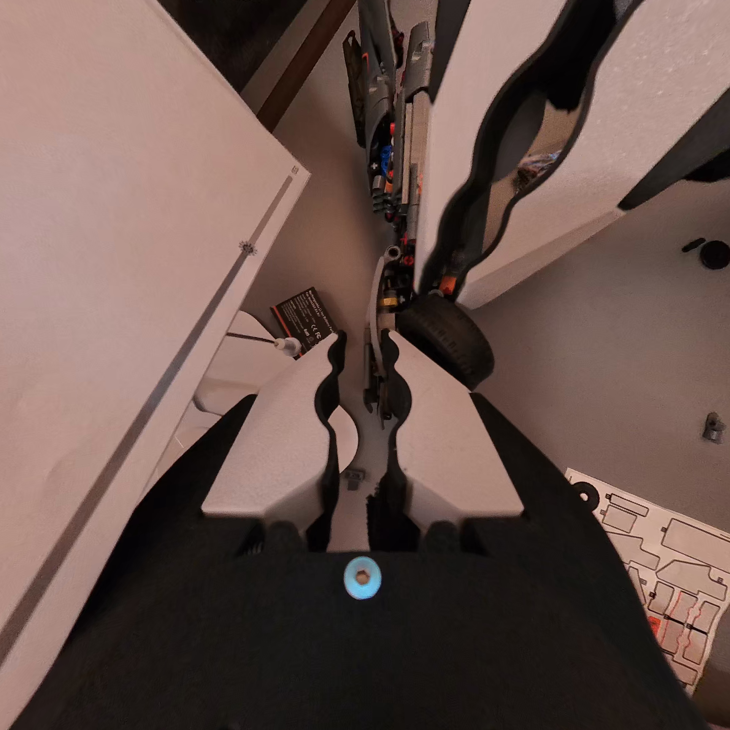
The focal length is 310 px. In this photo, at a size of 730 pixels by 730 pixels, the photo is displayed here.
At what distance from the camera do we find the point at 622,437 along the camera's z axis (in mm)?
249

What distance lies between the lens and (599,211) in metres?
0.079

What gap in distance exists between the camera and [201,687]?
0.039 m

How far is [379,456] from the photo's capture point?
0.827ft

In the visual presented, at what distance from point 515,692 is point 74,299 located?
10.2 centimetres

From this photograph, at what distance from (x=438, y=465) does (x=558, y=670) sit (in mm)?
37

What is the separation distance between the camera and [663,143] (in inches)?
2.67

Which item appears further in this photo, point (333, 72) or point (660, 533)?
point (333, 72)

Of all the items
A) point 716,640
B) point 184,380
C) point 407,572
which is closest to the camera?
point 407,572

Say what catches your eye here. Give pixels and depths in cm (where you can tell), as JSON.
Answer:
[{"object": "black battery", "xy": [308, 320], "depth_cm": 24.8}, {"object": "cable", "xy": [254, 338]}, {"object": "grey table", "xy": [592, 355], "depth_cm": 25.3}, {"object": "large white box", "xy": [118, 237], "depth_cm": 7.9}, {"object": "sticker sheet", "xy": [671, 573], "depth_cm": 24.2}]

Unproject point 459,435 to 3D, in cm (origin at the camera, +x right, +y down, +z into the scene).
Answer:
(2.4, 1.8, 8.0)

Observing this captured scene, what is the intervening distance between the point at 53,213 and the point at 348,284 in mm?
200

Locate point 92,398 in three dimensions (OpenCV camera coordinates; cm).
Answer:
(-5.3, 0.6, 5.9)

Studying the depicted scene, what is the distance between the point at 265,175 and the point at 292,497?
0.406 feet

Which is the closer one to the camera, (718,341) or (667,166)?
(667,166)

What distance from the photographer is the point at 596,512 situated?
245 mm

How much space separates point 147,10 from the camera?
106 millimetres

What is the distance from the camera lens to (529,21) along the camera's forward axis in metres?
0.075
